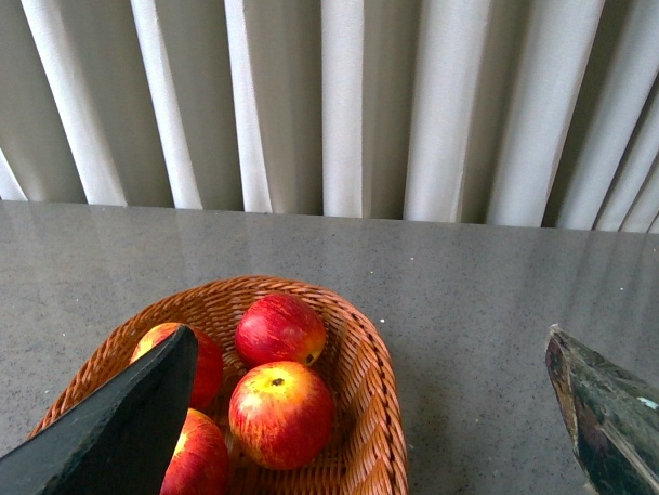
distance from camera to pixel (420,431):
0.36 meters
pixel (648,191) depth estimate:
0.62 meters
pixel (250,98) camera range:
0.58 meters
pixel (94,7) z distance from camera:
0.58 meters
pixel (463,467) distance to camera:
0.33 meters
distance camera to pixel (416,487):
0.31 meters
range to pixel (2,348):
0.44 meters
